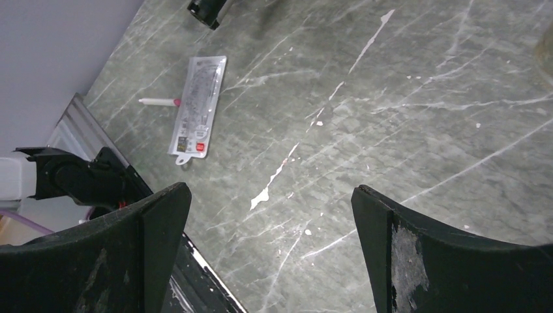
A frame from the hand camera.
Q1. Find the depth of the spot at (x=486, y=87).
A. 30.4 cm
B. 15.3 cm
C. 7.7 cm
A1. A.

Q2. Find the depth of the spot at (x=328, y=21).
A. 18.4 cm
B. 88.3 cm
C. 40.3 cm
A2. C.

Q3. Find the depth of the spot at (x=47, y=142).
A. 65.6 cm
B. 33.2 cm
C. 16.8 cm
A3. A.

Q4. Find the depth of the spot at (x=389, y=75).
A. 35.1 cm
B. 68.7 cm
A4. A.

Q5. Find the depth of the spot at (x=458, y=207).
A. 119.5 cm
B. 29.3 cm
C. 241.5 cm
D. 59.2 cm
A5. B.

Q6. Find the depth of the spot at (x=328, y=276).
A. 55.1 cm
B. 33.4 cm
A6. B.

